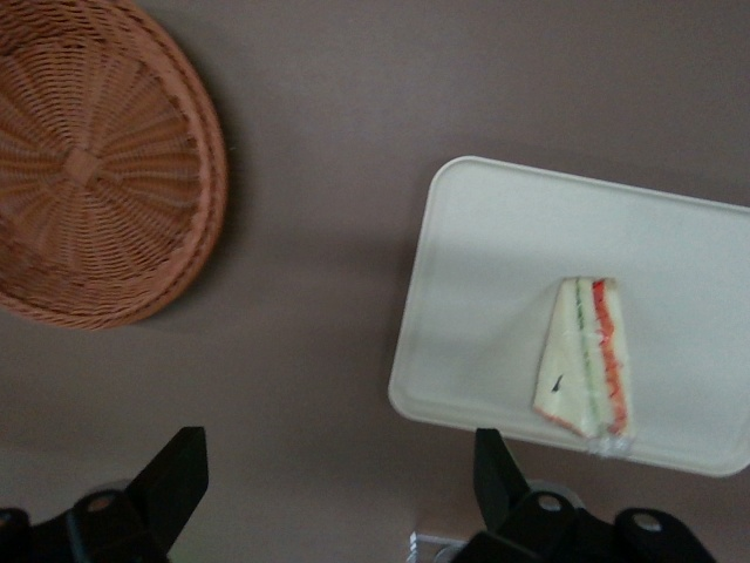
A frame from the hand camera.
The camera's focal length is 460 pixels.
<question>Sideways adjustment for the tray at pixel x=492, y=270 (mm)?</question>
<answer>right: 121</answer>
<question>Sideways adjustment for the empty basket at pixel x=101, y=164 (mm)?</question>
<answer>left: 242</answer>
<question>How far in front of the tool tip does the tray at pixel x=492, y=270 sit along the gripper's axis, ignoring sideways offset (mm)? Just the number.</question>
<answer>269</answer>
<question>The empty basket at pixel x=101, y=164 — how far ahead of the fingertips along the approach axis (mm)? Just the number.</question>
<answer>278</answer>
